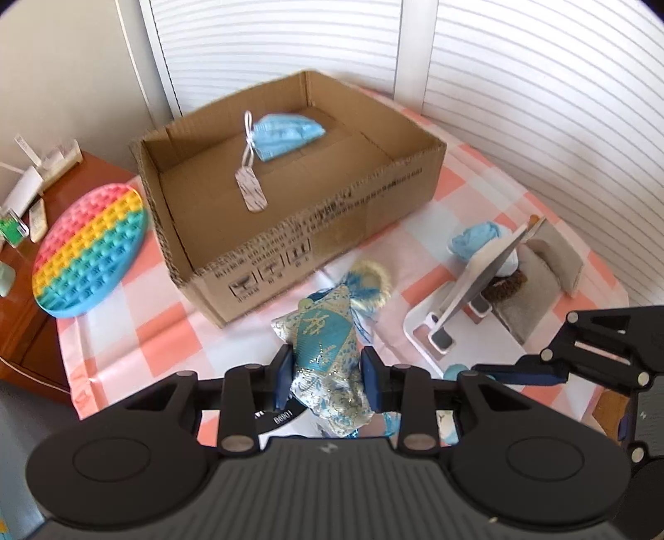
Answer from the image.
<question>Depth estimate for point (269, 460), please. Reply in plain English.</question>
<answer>Looking through the camera, point (269, 460) is about 52 mm away.</answer>
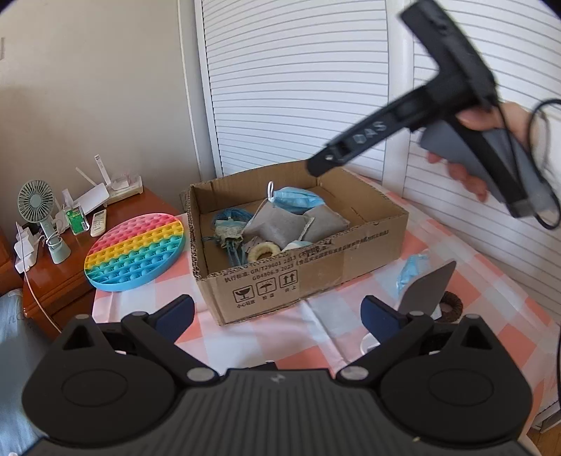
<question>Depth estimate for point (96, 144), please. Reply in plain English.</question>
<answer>Looking through the camera, point (96, 144) is about 704 mm away.</answer>
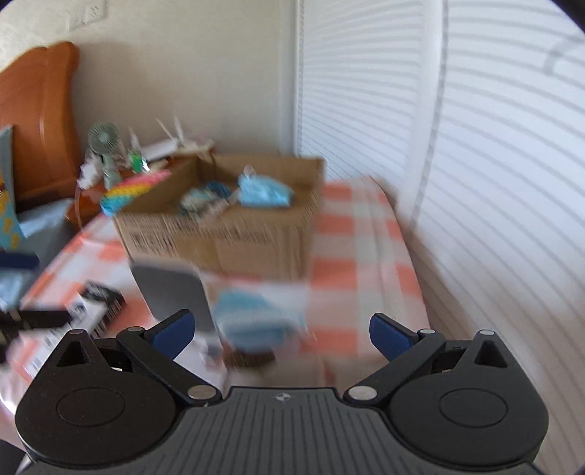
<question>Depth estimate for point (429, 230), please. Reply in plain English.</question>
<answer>Looking through the camera, point (429, 230) is about 378 mm away.</answer>
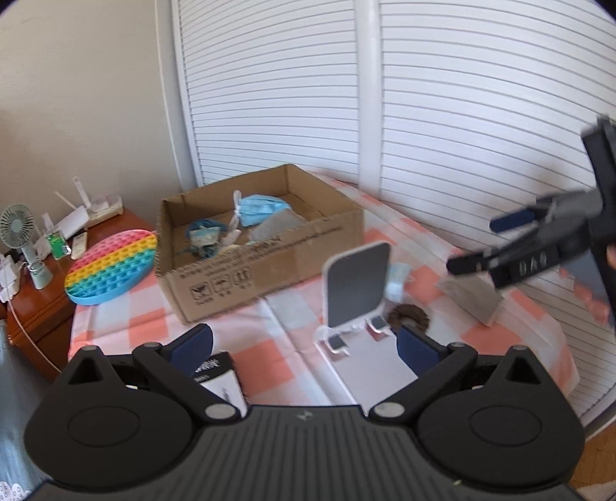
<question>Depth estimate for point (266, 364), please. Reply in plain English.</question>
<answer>Looking through the camera, point (266, 364) is about 272 mm away.</answer>
